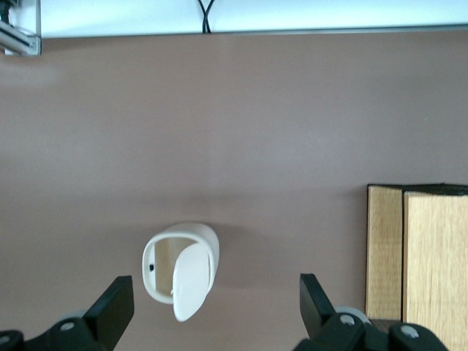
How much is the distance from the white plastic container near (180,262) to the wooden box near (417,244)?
15.8 inches
